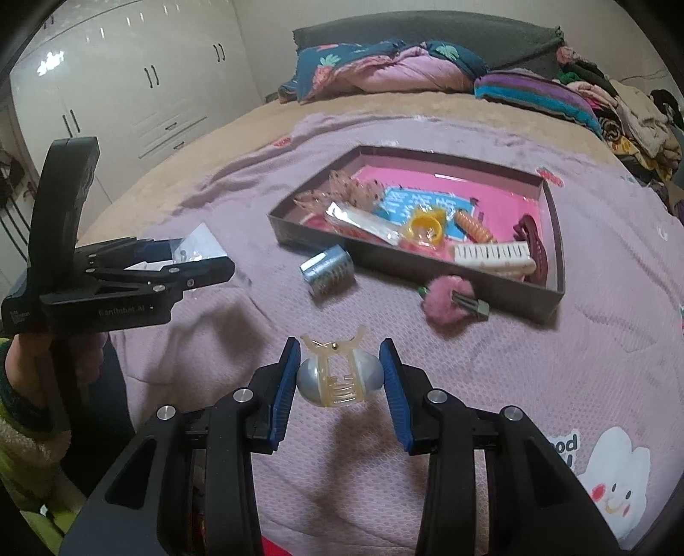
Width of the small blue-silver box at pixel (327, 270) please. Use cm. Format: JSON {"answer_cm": 4.4}
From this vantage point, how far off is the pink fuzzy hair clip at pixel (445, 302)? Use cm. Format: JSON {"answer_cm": 17.8}
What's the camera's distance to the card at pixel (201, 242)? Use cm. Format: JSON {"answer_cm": 19.2}
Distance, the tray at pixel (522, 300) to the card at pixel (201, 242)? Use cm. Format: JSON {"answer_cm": 26.3}
